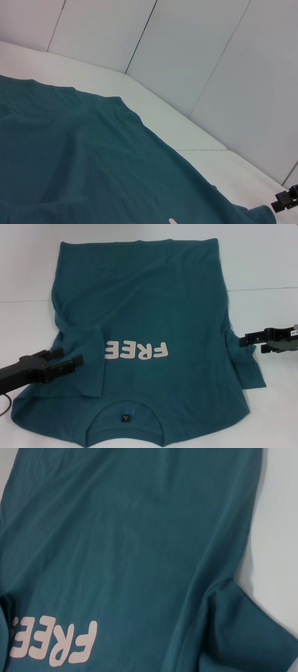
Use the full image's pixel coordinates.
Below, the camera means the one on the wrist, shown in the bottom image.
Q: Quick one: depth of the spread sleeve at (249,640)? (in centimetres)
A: 24.1 centimetres
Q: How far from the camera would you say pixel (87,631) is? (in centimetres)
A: 34.3 centimetres
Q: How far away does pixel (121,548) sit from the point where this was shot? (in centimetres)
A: 36.7 centimetres
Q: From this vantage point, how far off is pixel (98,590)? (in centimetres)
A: 35.9 centimetres
